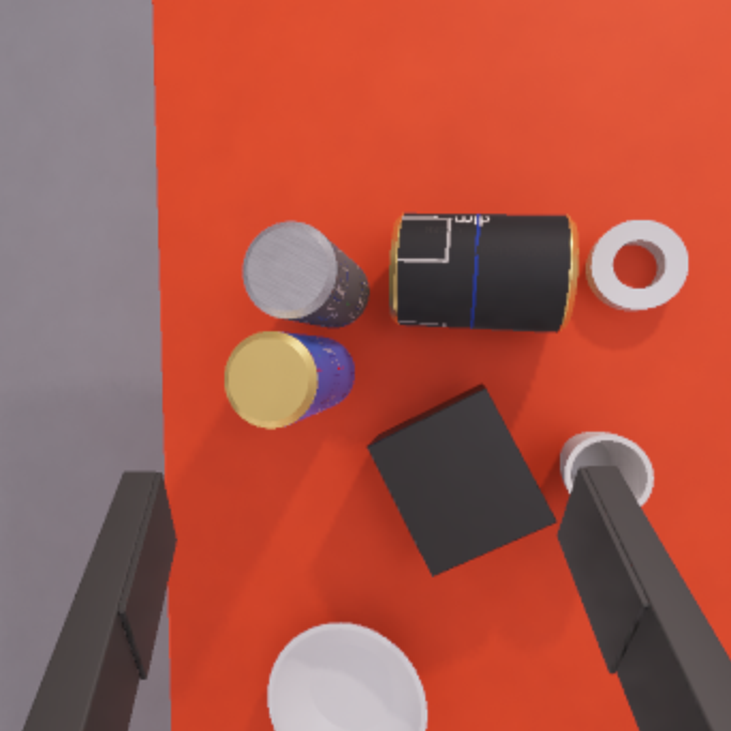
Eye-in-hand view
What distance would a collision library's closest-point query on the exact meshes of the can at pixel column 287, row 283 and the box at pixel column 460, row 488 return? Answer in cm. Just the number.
8.1

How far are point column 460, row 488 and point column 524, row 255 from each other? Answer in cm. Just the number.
14.5

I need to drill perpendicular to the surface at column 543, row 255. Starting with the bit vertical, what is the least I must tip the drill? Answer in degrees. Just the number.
10

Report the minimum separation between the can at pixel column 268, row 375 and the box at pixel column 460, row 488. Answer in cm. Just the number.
3.6

